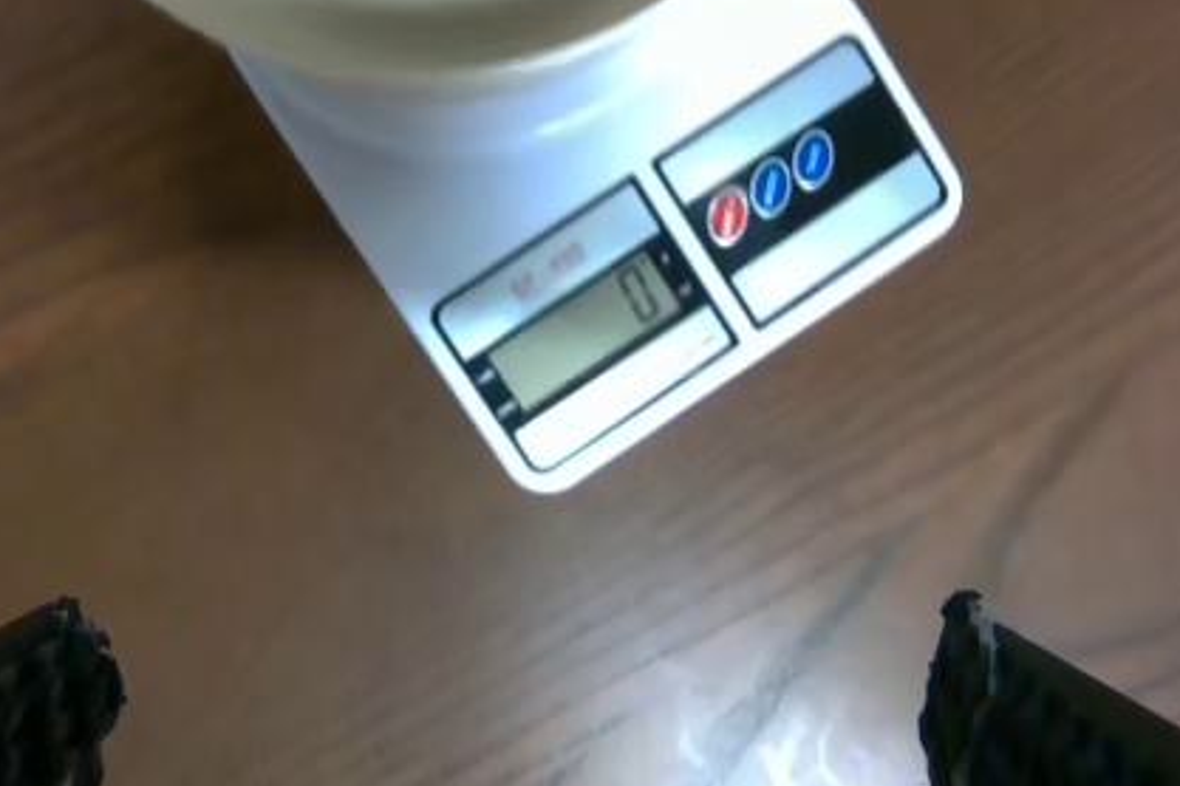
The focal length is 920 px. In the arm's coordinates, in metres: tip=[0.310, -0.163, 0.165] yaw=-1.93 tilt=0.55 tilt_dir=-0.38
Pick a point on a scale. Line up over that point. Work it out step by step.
Scale: pixel (623, 216)
Where the gripper would land: (516, 517)
Offset right in the picture ~ 0.028 m
Offset up in the picture ~ 0.084 m
Picture right, in the arm's axes = (cos(yaw), sin(yaw)) = (cos(-1.93), sin(-1.93)) = (-0.352, -0.936)
Picture up, in the arm's axes = (-sin(yaw), cos(yaw)) = (0.936, -0.352)
Move = offset right * picture right + offset up * picture up = 0.028 * (-0.352, -0.936) + 0.084 * (0.936, -0.352) = (0.069, -0.056) m
Goal = tip + move = (0.310, -0.163) + (0.069, -0.056) = (0.379, -0.219) m
Length of the move = sqrt(0.069**2 + (-0.056)**2) = 0.089 m
Already lined up (within 0.02 m)? 0.089 >= 0.02, so no
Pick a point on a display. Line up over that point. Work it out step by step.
Display: pixel (623, 306)
Where the gripper would land: (516, 517)
Offset right in the picture ~ 0.029 m
Offset up in the picture ~ 0.060 m
Picture right, in the arm's axes = (cos(yaw), sin(yaw)) = (cos(-1.93), sin(-1.93)) = (-0.352, -0.936)
Picture up, in the arm's axes = (-sin(yaw), cos(yaw)) = (0.936, -0.352)
Move = offset right * picture right + offset up * picture up = 0.029 * (-0.352, -0.936) + 0.060 * (0.936, -0.352) = (0.046, -0.048) m
Goal = tip + move = (0.310, -0.163) + (0.046, -0.048) = (0.356, -0.211) m
Length of the move = sqrt(0.046**2 + (-0.048)**2) = 0.066 m
Already lined up (within 0.02 m)? 0.066 >= 0.02, so no
